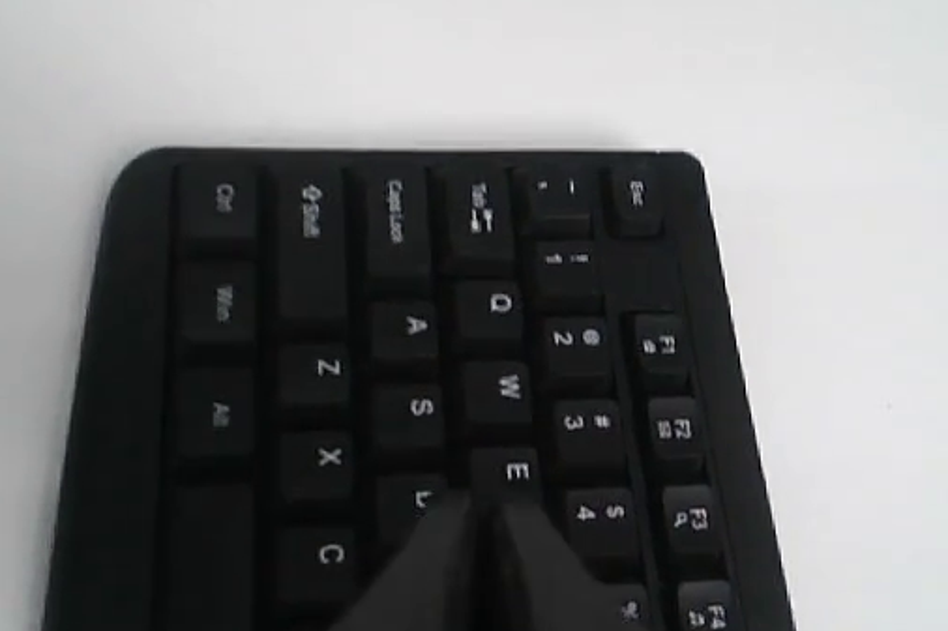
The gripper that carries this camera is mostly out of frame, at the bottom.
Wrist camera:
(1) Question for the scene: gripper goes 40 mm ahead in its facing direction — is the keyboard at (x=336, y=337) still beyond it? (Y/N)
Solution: Y.
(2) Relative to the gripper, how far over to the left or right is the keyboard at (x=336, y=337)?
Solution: Left by 1.2 in.
